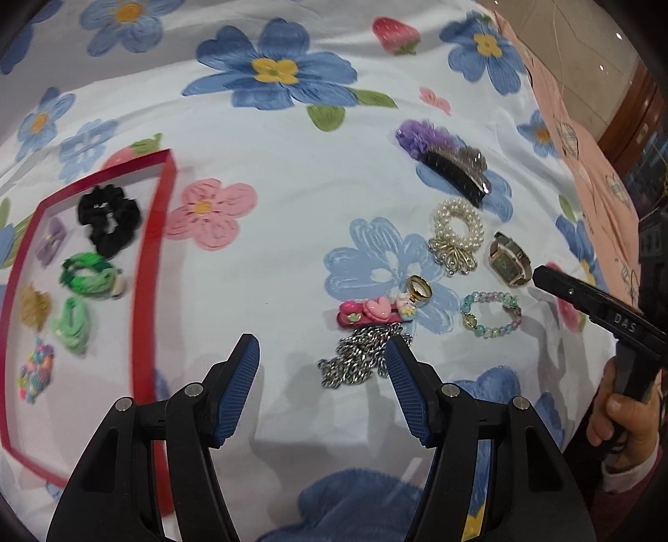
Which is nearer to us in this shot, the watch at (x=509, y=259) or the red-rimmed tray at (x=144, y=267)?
Should be the red-rimmed tray.
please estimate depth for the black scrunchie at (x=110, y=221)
16.4 cm.
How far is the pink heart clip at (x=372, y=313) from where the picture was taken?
It's roughly 16.2 cm from the lens.
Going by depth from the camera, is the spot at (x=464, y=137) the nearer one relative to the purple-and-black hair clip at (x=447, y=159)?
no
